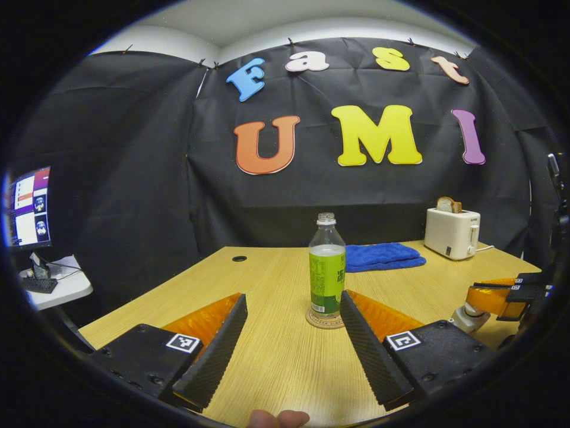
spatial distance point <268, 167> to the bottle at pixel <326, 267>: 58.1 cm
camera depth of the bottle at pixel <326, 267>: 25.5 cm
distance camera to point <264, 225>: 76.3 cm
